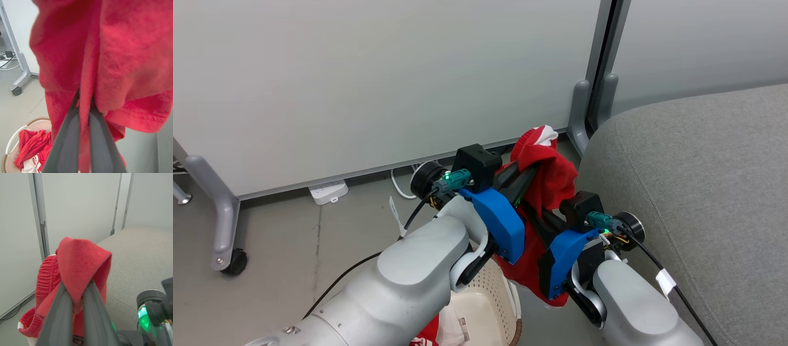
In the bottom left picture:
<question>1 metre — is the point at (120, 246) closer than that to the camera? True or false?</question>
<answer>true</answer>
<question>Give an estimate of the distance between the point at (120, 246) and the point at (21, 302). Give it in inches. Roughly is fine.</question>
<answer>I get 27 inches.</answer>
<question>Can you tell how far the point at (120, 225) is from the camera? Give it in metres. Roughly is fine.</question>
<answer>Somewhere near 1.53 metres.</answer>
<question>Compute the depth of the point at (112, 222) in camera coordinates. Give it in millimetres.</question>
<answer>It's roughly 1493 millimetres from the lens.</answer>
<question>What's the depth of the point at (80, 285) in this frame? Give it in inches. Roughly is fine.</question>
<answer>The point at (80, 285) sits about 3 inches away.</answer>
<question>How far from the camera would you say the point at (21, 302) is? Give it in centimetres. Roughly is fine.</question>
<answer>Roughly 69 centimetres from the viewpoint.</answer>
